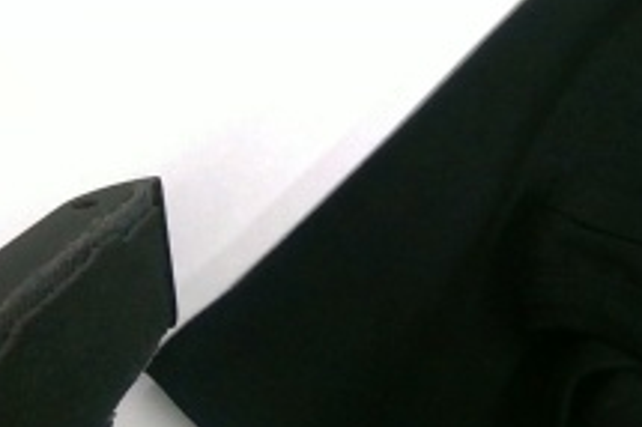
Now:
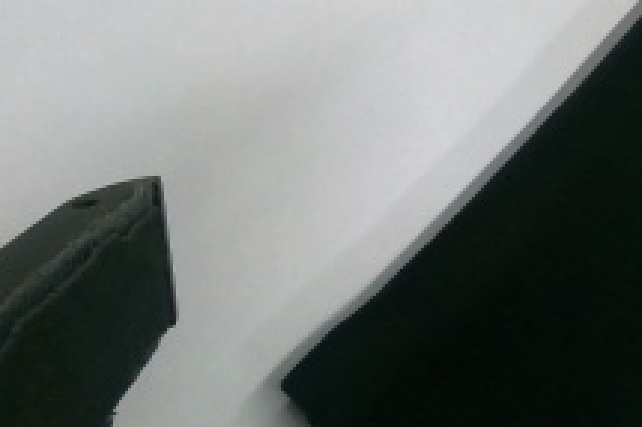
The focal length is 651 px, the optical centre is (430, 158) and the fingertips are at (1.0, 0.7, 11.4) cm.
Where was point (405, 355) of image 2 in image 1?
[249, 339]
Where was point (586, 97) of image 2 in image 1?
[439, 107]
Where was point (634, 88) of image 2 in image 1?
[483, 98]
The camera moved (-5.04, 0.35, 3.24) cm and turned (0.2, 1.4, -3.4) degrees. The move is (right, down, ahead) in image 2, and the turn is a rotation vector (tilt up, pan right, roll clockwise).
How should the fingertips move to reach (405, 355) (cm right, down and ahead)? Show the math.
Match in image 1: (249, 339)
Lens distortion: small
Without the rotation = (249, 339) rotated by (-0.2, -1.4, 3.4) degrees = (221, 331)
Disparity in x = 221 − 405 = -184 px
Pixels from centre = 221 − 430 = -209 px
Depth = (focal length × move right − pixels from centre × move ahead) / disparity = (651 × (-5.04) − (-209) × 3.24) / (-184) = (-3281.04 − (-677.16)) / (-184) = -2603.88 / (-184) = 14.2 cm
Right of the camera = (x − centre x) × depth / focal length = (405 − 430) × 14.2 / 651 = -0.5 cm
Down from the camera = (y − centre y) × depth / focal length = (355 − 158) × 14.2 / 651 = 4.3 cm
From the fingertips = (right, down, depth) − fingertips = (-0.5, 4.3, 14.2) − (1.0, 0.7, 11.4) = (-1.5, 3.6, 2.8) cm
Between the fingers? no
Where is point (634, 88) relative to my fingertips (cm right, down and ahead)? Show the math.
Match in image 1: (483, 98)
Lens distortion: small
Without the rotation = (483, 98) rotated by (-0.2, -1.4, 3.4) degrees = (470, 103)
Disparity in x = 470 − 634 = -164 px
Pixels from centre = 470 − 430 = 40 px
Depth = (focal length × move right − pixels from centre × move ahead) / disparity = (651 × (-5.04) − 40 × 3.24) / (-164) = (-3281.04 − 129.6) / (-164) = -3410.64 / (-164) = 20.8 cm
Right of the camera = (x − centre x) × depth / focal length = (634 − 430) × 20.8 / 651 = 6.5 cm
Down from the camera = (y − centre y) × depth / focal length = (88 − 158) × 20.8 / 651 = -2.2 cm
From the fingertips = (right, down, depth) − fingertips = (6.5, -2.2, 20.8) − (1.0, 0.7, 11.4) = (5.5, -2.9, 9.4) cm
Between the fingers? no
